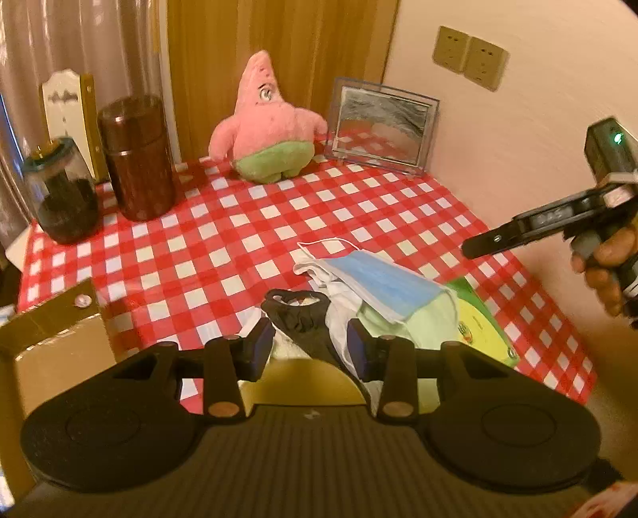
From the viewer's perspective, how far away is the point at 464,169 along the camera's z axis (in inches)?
21.55

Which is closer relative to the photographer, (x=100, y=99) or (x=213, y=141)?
(x=213, y=141)

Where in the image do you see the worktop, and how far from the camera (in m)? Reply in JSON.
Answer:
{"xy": [223, 246], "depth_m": 0.432}

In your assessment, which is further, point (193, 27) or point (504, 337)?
point (193, 27)

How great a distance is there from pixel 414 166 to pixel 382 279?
36.4 cm

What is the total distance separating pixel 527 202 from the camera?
0.433 meters

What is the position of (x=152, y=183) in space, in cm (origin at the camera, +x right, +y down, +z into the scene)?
(-25.3, -11.1, 41.8)

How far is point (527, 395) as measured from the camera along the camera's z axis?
2.07 inches

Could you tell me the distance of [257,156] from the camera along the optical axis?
1.575ft

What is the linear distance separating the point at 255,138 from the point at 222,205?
126 millimetres

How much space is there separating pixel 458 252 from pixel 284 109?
1.283 feet

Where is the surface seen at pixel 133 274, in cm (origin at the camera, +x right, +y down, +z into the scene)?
(-25.8, 3.1, 37.9)

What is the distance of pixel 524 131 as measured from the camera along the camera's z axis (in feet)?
1.287

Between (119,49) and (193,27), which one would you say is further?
(119,49)

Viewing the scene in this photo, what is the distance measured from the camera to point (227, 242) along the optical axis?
1.436ft

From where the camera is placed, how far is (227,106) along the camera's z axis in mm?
531

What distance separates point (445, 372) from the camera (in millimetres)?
73

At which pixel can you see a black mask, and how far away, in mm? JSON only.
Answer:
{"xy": [302, 315], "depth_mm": 295}

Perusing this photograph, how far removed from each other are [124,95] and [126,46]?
0.228m
